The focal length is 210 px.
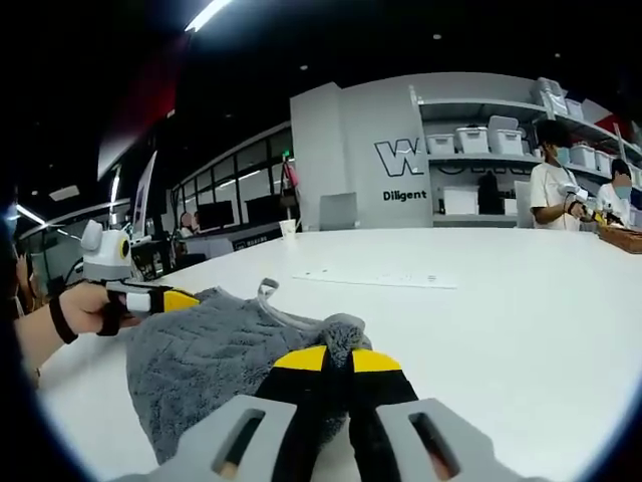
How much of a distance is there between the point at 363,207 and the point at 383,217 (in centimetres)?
28.7

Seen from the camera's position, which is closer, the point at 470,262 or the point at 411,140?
the point at 470,262

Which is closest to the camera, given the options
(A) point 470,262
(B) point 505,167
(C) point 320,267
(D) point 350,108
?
(A) point 470,262

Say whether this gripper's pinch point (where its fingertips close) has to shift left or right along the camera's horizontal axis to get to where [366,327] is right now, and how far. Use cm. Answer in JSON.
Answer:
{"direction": "right", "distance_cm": 2.7}

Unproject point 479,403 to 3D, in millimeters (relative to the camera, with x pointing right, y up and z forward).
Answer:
(102, -105, 90)

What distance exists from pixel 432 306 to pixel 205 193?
18.750ft

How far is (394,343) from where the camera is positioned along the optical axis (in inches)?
7.19

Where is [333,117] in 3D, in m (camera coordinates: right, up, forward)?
(0.023, 1.658, 2.289)

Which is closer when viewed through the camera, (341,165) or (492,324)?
(492,324)

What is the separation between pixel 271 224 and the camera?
2569 millimetres

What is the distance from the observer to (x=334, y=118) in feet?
7.51

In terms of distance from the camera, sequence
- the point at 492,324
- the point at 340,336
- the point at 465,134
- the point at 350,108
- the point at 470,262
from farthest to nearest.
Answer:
1. the point at 350,108
2. the point at 465,134
3. the point at 470,262
4. the point at 492,324
5. the point at 340,336

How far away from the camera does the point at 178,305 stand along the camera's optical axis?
0.670 feet

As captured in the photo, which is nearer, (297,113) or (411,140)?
(411,140)

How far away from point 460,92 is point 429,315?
291.3cm

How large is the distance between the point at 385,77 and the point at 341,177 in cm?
158.1

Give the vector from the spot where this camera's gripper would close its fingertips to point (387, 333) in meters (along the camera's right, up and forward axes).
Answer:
(0.046, -0.030, 0.074)

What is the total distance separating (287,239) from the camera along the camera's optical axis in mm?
917

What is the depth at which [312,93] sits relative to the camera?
7.541 feet

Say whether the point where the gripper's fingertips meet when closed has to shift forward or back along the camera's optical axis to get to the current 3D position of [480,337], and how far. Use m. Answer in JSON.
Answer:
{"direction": "forward", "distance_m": 0.029}

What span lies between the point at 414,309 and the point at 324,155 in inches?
100.72

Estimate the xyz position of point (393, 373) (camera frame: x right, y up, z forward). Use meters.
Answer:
(0.027, -0.052, 0.077)

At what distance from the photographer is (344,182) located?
2.45 metres

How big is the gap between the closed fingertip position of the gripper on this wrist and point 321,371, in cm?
4.9

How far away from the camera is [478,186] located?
177.7 cm

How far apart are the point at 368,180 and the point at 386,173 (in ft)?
0.81

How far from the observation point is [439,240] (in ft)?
1.94
